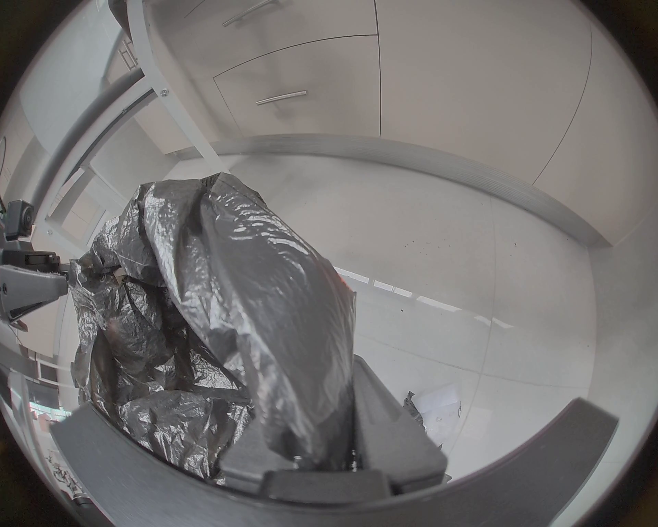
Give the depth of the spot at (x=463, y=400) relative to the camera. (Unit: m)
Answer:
0.214 meters
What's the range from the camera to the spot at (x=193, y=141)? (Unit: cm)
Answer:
24.5 centimeters
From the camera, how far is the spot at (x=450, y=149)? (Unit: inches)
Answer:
11.7 inches
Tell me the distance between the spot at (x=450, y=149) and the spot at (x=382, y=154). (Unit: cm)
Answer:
19.1 centimeters
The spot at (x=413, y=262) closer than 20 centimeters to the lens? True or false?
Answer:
False
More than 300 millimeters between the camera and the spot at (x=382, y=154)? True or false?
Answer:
True
